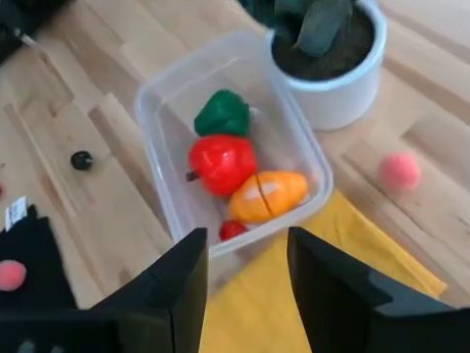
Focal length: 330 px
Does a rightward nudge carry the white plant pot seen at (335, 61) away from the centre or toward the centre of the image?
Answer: away from the centre
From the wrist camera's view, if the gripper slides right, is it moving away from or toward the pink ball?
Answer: toward
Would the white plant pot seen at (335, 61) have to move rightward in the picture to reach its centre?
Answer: no
